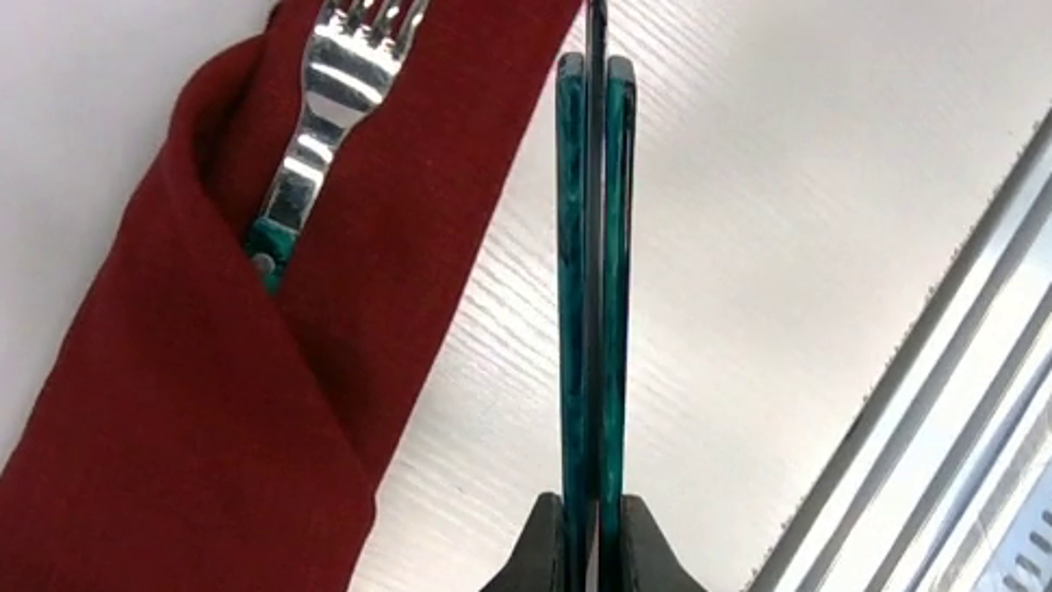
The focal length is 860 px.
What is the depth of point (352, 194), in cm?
23.8
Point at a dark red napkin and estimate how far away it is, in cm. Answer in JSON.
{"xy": [181, 510], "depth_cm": 23.6}
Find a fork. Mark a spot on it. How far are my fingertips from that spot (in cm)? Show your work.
Where the fingertips would meet: pixel (590, 516), depth ≈ 14.9 cm
Fork: pixel (358, 48), depth ≈ 23.2 cm
Forward = object depth - fingertip depth = 23.2 - 14.9 = 8.3 cm
Right of the fingertips ≈ -6.5 cm
Down from the fingertips ≈ -11.8 cm
Straight-line distance = sqrt(forward^2 + right^2 + down^2) = sqrt(8.3^2 + (-6.5)^2 + (-11.8)^2) = 15.8 cm
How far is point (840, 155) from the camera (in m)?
0.316
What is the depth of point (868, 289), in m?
0.331
